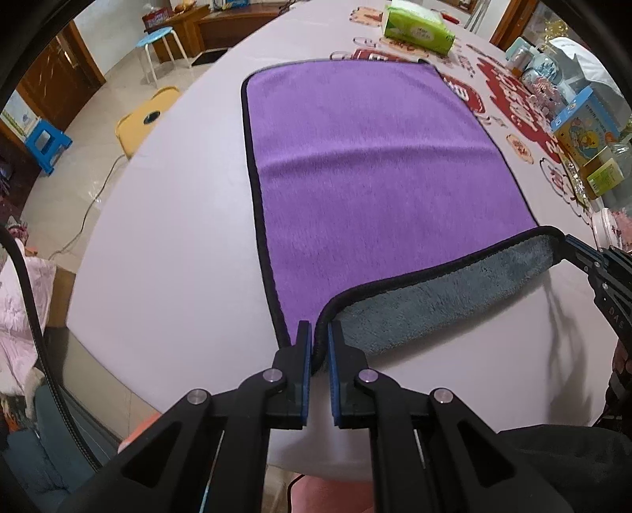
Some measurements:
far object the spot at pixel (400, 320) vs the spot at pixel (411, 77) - The spot at pixel (411, 77).
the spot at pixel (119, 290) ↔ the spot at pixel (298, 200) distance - 17.2 centimeters.
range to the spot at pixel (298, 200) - 17.8 centimeters.
